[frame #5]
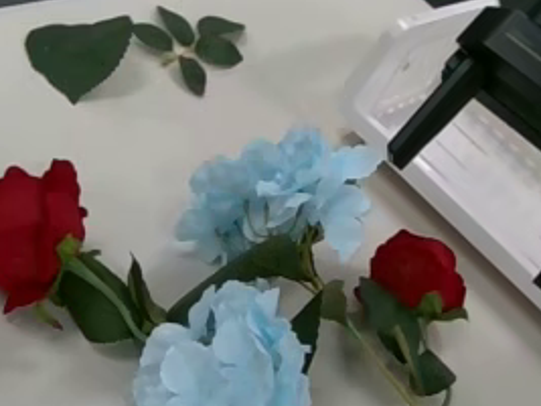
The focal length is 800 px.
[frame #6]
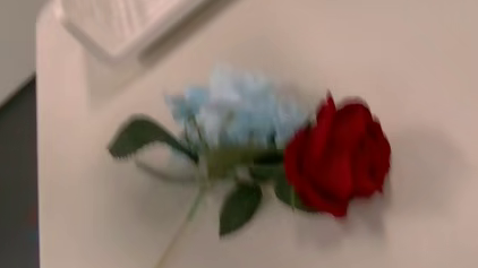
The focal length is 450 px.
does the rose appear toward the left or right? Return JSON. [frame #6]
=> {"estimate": "right"}
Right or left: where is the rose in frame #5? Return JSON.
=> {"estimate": "left"}
